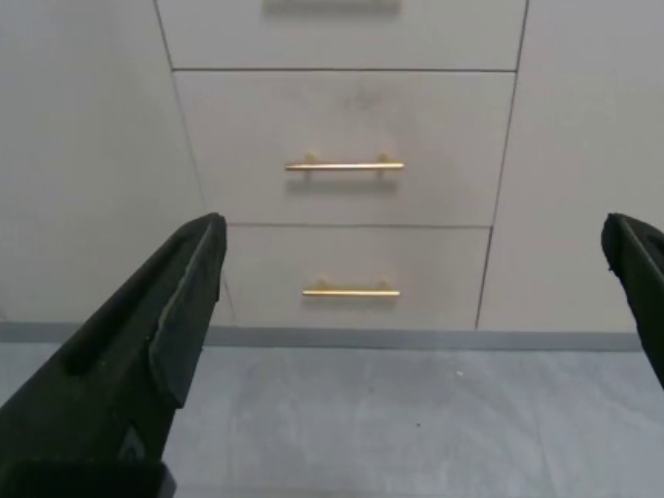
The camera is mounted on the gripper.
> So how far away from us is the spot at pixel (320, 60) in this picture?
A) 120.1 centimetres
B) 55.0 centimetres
B)
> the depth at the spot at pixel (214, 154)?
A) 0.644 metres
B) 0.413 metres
A)
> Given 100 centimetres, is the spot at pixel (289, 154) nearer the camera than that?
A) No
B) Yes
B)
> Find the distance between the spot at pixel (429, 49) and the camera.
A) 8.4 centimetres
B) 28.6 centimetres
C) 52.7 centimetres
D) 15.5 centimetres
C)
